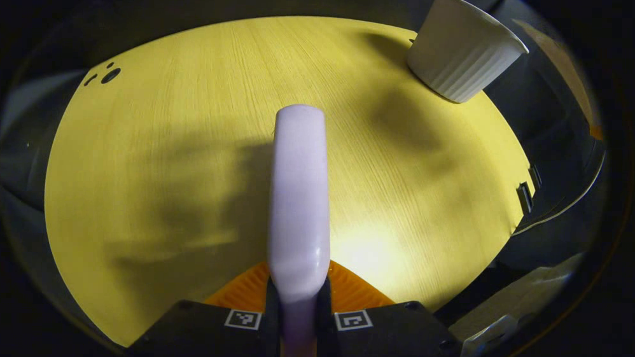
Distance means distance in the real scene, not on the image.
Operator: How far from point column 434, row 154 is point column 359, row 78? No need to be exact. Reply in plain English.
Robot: Between point column 359, row 78 and point column 434, row 154, the distance is 175 mm.
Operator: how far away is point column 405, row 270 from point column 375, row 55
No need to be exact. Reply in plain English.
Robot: A string stretched from point column 375, row 55 to point column 405, row 270 would measure 413 mm.
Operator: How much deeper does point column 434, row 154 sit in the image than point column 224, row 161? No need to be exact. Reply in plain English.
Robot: The depth of point column 434, row 154 minus the depth of point column 224, row 161 comes out to 59 mm.
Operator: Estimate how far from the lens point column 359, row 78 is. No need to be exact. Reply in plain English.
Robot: Point column 359, row 78 lies at roughly 283 mm from the camera.
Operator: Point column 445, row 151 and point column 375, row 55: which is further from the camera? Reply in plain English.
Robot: Between point column 375, row 55 and point column 445, row 151, the one that lies farther from the camera is point column 375, row 55.
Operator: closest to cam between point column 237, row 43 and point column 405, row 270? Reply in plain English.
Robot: Looking at point column 237, row 43 and point column 405, row 270, what sits nearer the lens is point column 405, row 270.
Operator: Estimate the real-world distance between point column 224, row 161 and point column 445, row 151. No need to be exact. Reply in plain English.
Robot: The actual distance between point column 224, row 161 and point column 445, row 151 is close to 303 mm.
